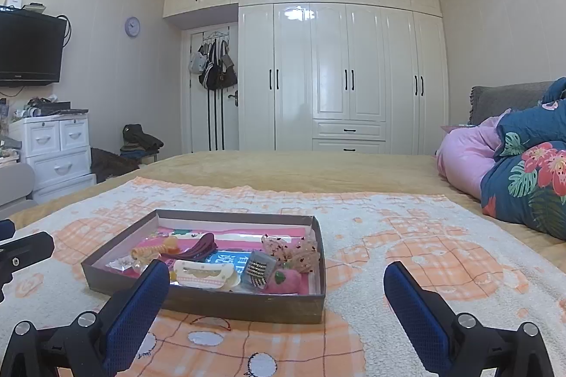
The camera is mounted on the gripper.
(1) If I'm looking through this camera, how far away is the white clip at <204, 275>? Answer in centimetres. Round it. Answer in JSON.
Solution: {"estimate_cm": 27}
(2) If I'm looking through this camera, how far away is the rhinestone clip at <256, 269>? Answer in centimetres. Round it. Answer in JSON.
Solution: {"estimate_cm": 29}
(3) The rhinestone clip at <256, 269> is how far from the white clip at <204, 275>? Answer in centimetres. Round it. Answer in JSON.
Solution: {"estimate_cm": 6}
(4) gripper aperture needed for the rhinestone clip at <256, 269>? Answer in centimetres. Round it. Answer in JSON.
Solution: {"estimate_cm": 3}
